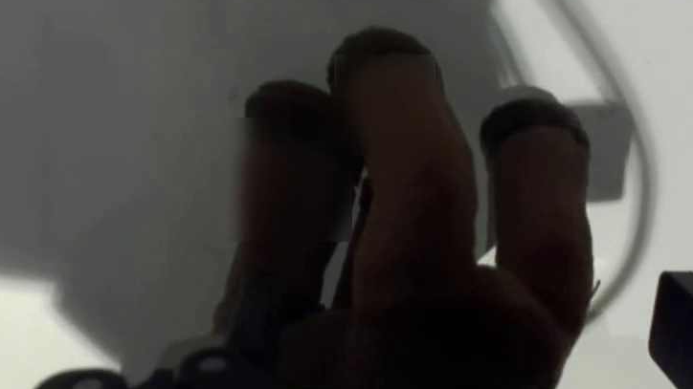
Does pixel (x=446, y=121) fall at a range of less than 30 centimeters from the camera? yes
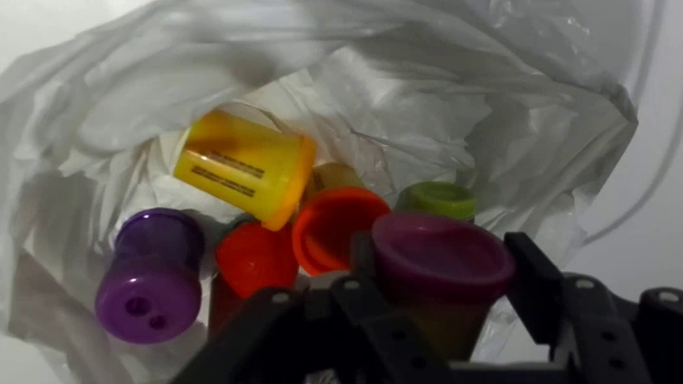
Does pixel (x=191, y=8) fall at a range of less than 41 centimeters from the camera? yes
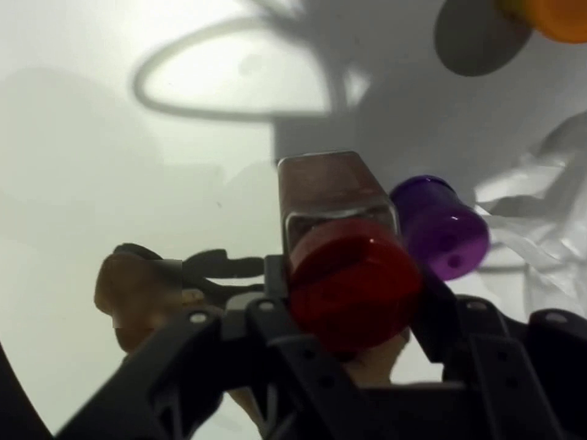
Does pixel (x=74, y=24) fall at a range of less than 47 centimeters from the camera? yes
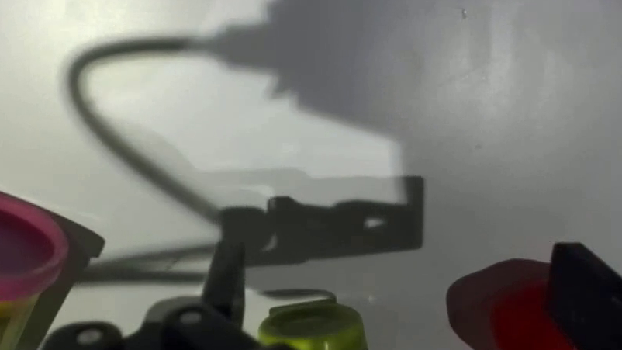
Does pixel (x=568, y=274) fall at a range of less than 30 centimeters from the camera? yes
